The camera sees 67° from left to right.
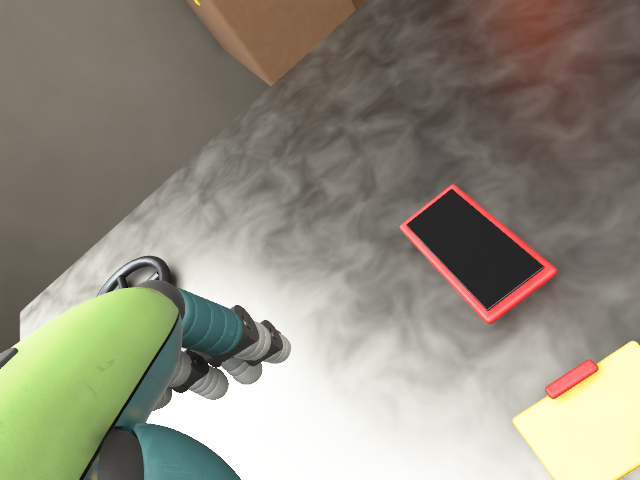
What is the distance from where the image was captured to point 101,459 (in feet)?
0.277

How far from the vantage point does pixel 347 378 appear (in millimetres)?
449

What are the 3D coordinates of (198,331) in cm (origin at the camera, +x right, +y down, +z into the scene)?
(-3.7, 2.8, 14.9)

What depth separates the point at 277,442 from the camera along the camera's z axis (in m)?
0.449

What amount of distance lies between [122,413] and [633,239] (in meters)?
0.414

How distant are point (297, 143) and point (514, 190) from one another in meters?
0.330

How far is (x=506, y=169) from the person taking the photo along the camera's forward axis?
487 mm

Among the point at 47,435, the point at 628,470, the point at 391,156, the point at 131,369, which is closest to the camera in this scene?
the point at 47,435

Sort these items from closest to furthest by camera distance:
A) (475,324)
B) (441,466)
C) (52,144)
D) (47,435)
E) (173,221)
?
1. (47,435)
2. (441,466)
3. (475,324)
4. (173,221)
5. (52,144)

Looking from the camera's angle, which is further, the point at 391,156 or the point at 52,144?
the point at 52,144

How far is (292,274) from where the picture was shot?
558 millimetres

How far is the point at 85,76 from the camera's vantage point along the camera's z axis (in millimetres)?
1467

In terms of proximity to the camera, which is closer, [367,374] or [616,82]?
[367,374]

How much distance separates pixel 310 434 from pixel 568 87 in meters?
0.433

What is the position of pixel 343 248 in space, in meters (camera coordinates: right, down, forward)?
(0.026, 0.009, 0.540)

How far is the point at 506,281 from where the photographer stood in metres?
0.411

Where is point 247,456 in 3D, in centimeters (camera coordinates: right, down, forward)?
(-6.8, 20.4, 45.7)

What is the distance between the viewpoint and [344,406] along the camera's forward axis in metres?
0.435

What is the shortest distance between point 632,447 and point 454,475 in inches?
4.70

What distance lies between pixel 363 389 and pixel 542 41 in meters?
0.442

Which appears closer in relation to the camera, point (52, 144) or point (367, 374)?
point (367, 374)

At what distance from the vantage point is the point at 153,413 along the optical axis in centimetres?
54.9

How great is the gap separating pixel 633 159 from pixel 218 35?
129.0 centimetres
